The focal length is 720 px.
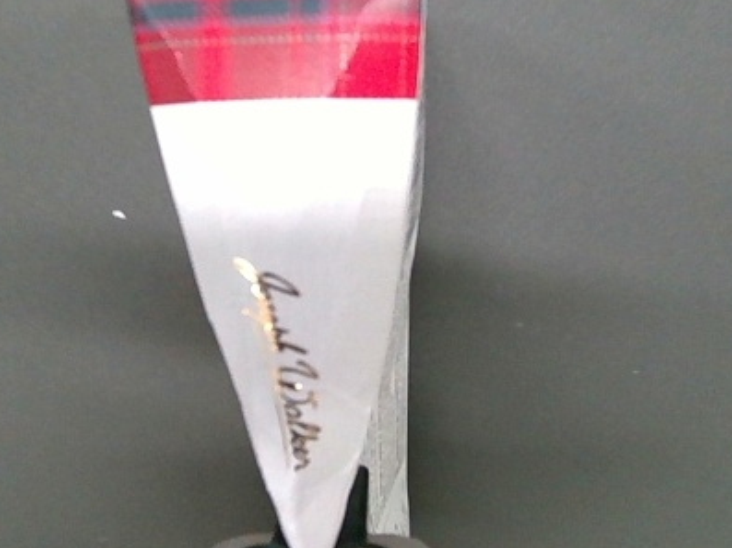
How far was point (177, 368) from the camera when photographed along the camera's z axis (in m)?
0.24

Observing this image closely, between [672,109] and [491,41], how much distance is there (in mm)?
58

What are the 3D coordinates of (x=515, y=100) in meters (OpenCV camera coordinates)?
(0.044, -0.051, 0.211)

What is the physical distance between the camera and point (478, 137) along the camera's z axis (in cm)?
21.4

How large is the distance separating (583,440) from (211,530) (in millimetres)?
136

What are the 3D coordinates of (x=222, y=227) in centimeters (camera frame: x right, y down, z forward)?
(-2.3, -0.7, 11.3)

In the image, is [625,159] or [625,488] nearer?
[625,159]

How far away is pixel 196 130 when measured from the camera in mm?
111

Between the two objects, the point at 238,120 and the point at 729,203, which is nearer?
the point at 238,120

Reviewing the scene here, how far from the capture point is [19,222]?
0.22m

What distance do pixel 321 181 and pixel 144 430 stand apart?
6.50 inches

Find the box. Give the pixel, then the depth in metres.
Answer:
[288,242], 0.114 metres

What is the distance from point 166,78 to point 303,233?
32 millimetres

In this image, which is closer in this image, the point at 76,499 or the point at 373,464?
the point at 373,464

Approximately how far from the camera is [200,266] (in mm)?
114

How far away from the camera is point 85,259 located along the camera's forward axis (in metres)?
0.23

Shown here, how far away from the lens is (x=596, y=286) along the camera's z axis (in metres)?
0.23

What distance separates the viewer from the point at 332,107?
4.33 inches
